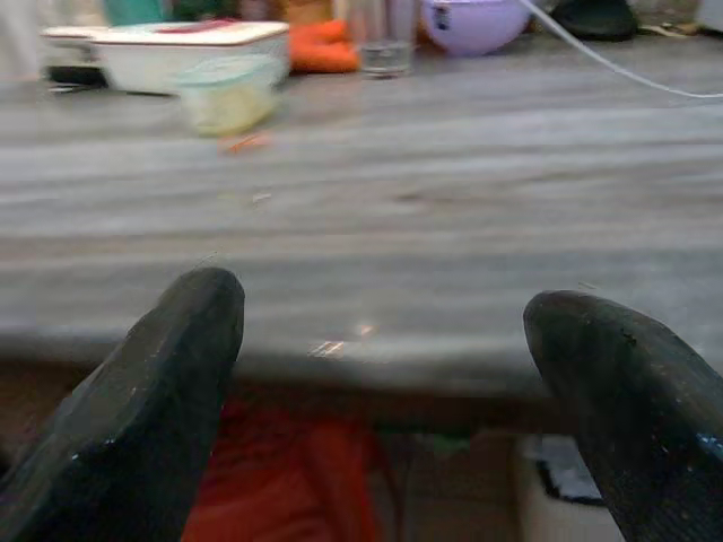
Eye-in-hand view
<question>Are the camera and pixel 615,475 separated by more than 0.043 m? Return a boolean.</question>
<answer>true</answer>
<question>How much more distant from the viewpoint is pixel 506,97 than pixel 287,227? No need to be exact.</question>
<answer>0.16 m</answer>
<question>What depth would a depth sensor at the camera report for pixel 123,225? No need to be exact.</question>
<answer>0.24 m</answer>
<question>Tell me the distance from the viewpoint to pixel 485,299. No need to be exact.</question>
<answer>0.18 m</answer>
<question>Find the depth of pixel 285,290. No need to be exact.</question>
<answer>0.19 m</answer>
